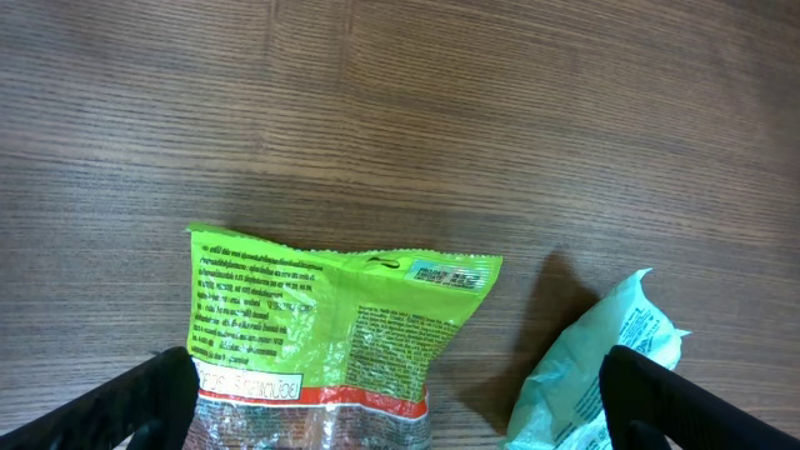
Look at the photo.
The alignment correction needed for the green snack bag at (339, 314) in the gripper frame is 2.7 cm to the left and 4.3 cm down.
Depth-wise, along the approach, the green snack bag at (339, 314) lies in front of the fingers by 7.4 cm.
